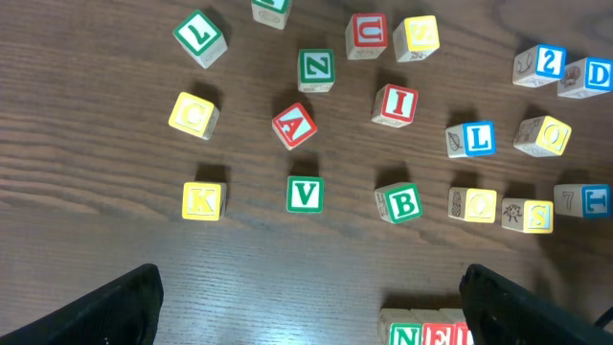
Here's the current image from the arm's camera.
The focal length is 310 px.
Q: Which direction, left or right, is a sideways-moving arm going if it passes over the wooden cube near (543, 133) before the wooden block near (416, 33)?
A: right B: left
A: B: left
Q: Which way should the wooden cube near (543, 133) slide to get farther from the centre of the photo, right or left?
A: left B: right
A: B: right
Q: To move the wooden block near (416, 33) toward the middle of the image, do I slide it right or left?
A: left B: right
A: A: left
